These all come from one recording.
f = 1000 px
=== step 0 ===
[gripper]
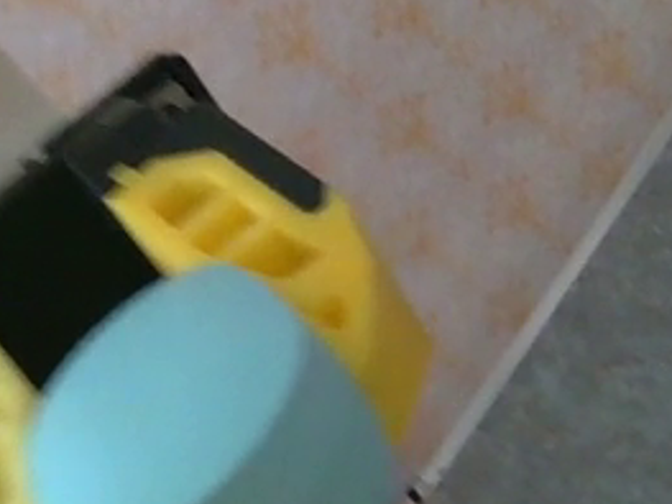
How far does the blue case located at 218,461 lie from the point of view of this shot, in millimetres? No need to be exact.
104
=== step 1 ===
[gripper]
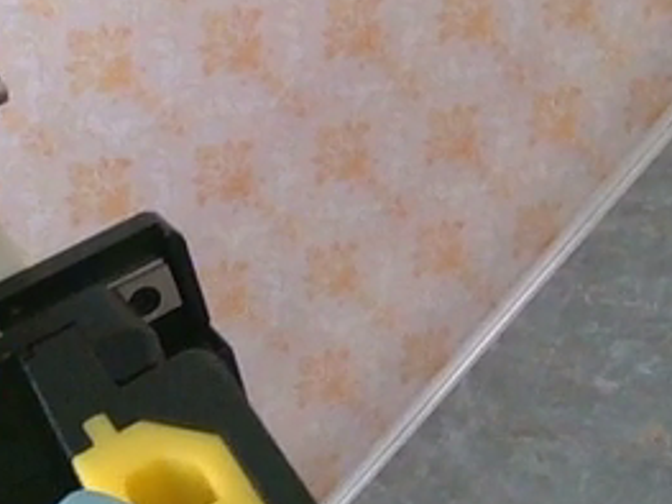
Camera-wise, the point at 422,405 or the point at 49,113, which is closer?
point at 49,113
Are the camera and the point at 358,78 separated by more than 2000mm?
no
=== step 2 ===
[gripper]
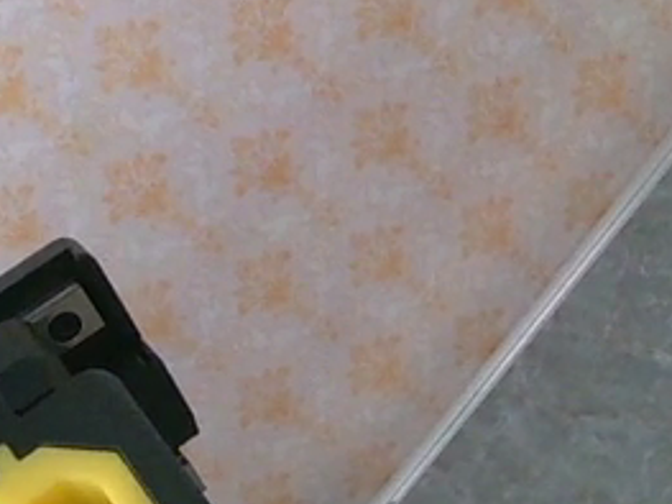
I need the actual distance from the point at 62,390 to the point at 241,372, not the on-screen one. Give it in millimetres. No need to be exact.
637
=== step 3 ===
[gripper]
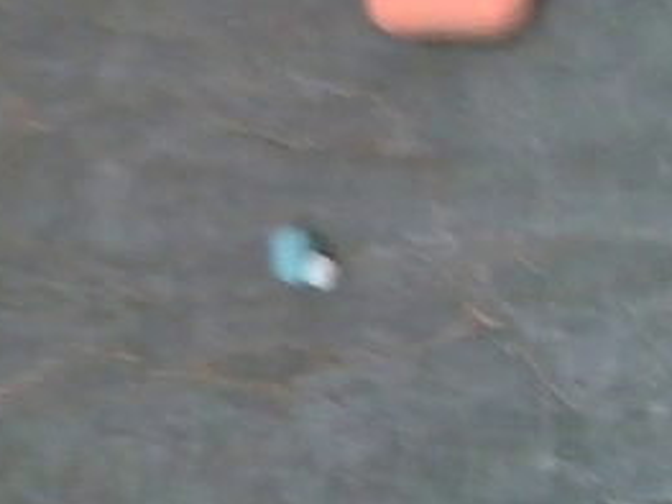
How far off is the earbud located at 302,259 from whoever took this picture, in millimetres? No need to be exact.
369
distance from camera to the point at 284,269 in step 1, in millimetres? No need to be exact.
783
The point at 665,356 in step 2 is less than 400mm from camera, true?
no
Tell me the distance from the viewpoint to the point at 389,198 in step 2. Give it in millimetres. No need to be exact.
778
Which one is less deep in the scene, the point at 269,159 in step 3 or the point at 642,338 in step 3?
point at 642,338 in step 3
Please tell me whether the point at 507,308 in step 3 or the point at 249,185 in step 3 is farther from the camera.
point at 249,185 in step 3
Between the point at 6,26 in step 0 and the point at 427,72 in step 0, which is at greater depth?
point at 427,72 in step 0
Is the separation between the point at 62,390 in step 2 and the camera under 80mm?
no
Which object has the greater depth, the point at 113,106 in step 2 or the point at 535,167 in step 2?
point at 535,167 in step 2
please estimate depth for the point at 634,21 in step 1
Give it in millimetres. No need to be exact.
845
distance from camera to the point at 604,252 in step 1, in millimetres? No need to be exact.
751
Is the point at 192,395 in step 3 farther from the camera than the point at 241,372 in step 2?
no
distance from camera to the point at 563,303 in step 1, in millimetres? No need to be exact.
745
